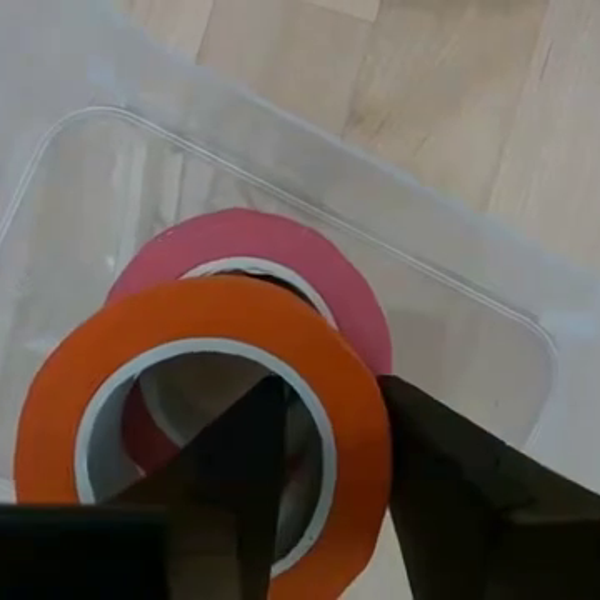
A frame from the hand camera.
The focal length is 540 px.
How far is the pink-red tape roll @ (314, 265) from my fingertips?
27 millimetres
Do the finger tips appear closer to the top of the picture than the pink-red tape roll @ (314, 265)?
no
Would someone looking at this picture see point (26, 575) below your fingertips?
yes
